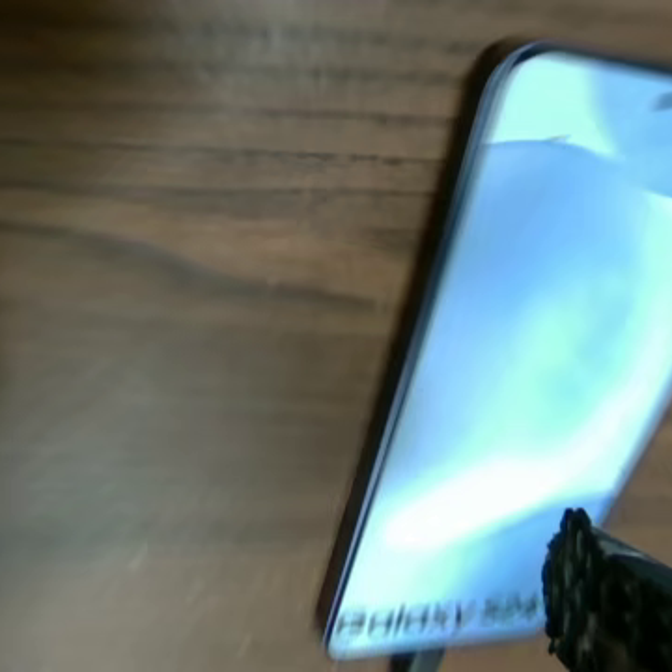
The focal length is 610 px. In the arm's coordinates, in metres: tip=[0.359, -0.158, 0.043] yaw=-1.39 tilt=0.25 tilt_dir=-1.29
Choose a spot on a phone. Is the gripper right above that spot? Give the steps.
Phone: pixel (630, 167)
Going straight down, the gripper lands at: (218, 417)
Error right in the image ~ 0.081 m
Error up in the image ~ 0.051 m
Image right, in the arm's axes = (cos(yaw), sin(yaw)) = (cos(-1.39), sin(-1.39)) = (0.180, -0.984)
Image up, in the arm's axes = (-sin(yaw), cos(yaw)) = (0.984, 0.180)
Move = error right * image right + error up * image up = 0.081 * (0.180, -0.984) + 0.051 * (0.984, 0.180) = (0.065, -0.071) m
Goal = tip + move = (0.359, -0.158) + (0.065, -0.071) = (0.424, -0.229) m
Distance to move = sqrt(0.065**2 + (-0.071)**2) = 0.096 m
Lined up (within 0.02 m)? 0.096 >= 0.02, so no
